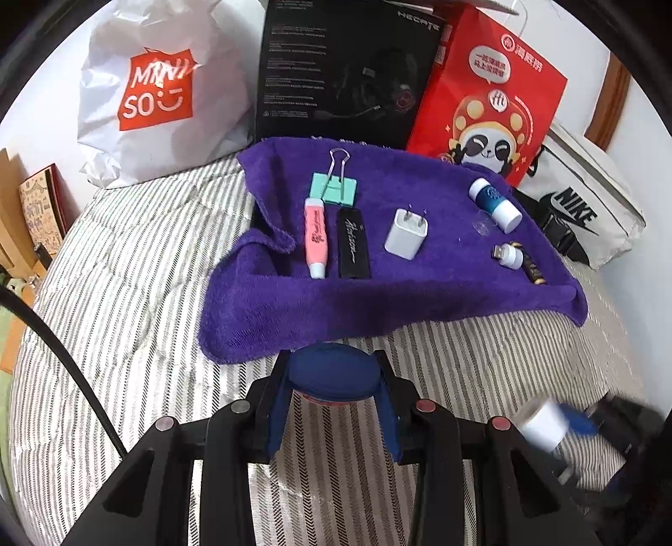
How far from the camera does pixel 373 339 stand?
0.165 m

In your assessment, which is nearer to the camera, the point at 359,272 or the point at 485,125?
the point at 359,272

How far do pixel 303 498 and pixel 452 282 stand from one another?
0.155 meters

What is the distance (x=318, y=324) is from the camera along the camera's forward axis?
0.149 metres

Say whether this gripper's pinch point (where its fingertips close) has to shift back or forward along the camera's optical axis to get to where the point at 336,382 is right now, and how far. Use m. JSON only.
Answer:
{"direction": "back", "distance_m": 0.037}

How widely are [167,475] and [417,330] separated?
16.6cm

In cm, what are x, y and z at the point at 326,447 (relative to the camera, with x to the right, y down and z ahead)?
(-0.3, 8.4, 12.2)

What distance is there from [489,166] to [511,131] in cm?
7.3

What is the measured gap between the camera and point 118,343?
0.130 m

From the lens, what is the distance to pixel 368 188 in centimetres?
26.4

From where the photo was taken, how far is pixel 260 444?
0.065 meters

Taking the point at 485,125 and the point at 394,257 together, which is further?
the point at 485,125

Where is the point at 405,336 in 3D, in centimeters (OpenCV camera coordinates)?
(5.0, 3.1, 16.9)

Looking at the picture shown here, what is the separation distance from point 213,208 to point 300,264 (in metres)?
0.115

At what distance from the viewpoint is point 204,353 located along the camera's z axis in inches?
5.15

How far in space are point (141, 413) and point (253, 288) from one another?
10.5cm

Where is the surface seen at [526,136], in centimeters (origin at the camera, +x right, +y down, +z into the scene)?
(30.5, -24.4, 26.3)

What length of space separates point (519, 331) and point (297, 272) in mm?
202

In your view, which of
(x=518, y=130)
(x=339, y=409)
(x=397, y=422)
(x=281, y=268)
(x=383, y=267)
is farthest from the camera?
(x=518, y=130)

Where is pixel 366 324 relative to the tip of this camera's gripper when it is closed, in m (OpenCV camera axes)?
(0.022, -0.014, 0.027)

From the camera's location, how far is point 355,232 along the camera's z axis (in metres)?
0.199

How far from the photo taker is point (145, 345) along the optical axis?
5.35 inches

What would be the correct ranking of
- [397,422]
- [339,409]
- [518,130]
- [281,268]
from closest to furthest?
[397,422], [339,409], [281,268], [518,130]

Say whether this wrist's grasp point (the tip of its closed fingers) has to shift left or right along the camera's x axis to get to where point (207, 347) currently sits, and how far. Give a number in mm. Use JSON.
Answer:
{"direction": "left", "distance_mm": 70}

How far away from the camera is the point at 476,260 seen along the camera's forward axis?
0.226 meters

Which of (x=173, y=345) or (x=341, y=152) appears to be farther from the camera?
(x=341, y=152)

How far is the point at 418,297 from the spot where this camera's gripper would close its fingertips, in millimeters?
65
